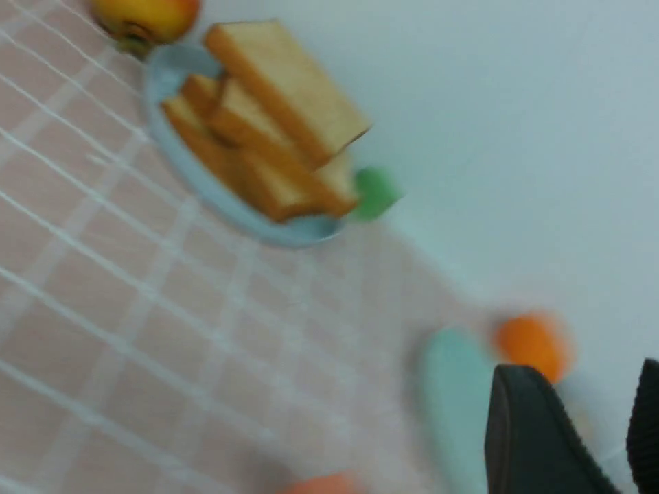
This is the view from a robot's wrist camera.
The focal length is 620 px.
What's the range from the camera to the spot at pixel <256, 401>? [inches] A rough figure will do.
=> 14 inches
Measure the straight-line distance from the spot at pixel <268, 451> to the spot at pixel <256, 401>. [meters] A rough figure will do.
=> 0.03 meters
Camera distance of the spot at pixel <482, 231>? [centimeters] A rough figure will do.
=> 63 centimeters
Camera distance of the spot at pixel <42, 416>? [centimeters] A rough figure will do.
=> 25 centimeters
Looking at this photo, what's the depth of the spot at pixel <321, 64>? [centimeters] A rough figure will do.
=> 54 centimeters
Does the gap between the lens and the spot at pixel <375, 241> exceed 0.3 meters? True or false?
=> true
